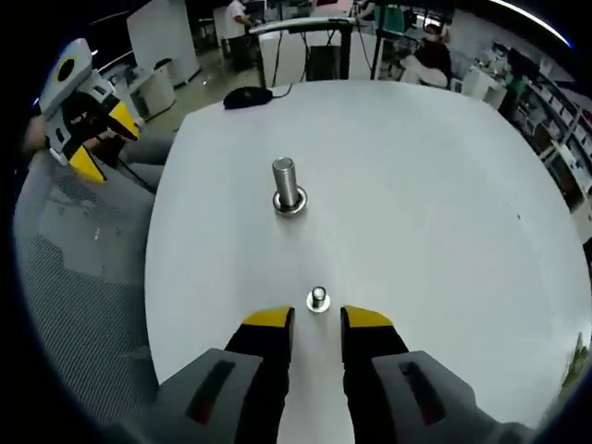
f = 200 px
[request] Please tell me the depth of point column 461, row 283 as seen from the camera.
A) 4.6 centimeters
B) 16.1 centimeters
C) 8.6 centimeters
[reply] B) 16.1 centimeters
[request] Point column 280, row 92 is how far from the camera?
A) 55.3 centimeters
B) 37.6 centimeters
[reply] B) 37.6 centimeters
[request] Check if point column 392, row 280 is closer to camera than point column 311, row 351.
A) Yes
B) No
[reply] B) No
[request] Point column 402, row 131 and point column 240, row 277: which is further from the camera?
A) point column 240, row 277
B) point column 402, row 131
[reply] B) point column 402, row 131
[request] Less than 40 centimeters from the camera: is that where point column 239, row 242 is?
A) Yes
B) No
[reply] A) Yes
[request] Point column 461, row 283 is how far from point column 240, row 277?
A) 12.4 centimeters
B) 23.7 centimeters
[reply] B) 23.7 centimeters
